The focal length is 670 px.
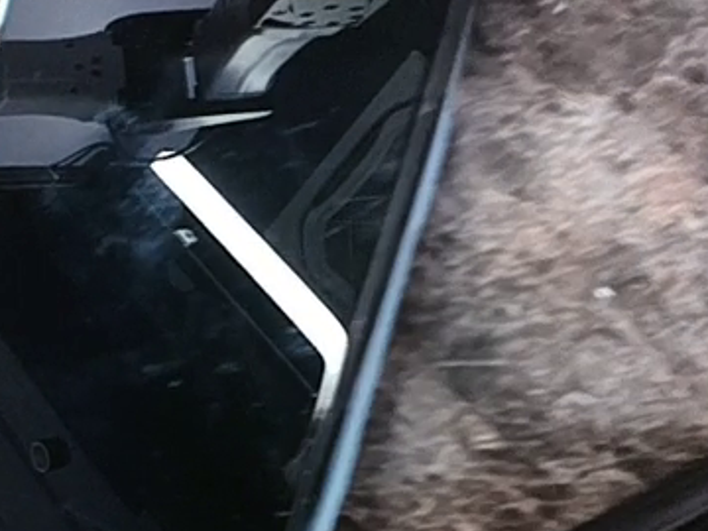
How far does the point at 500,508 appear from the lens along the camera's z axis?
9.8 cm

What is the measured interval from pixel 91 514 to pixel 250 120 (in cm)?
6.7

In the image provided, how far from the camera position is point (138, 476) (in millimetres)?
97

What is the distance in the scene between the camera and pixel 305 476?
0.094 meters

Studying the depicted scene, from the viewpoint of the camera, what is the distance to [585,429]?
0.311 ft

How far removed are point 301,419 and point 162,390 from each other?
0.022 m

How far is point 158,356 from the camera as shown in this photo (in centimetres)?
9.8

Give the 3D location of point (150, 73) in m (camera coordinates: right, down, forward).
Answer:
(-0.031, -0.031, 0.100)

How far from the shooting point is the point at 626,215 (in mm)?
93

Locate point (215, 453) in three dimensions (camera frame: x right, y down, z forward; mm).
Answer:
(-20, 28, 96)

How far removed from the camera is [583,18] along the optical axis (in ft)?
0.305

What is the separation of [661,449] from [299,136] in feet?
0.232

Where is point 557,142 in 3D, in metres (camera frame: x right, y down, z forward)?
(0.030, -0.018, 0.094)

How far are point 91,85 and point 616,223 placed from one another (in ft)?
0.275

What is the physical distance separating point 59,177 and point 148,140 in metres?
0.017

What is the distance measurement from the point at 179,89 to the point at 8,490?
7.4cm

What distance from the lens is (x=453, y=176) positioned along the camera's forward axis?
9.7cm

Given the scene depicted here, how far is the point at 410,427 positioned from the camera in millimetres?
100
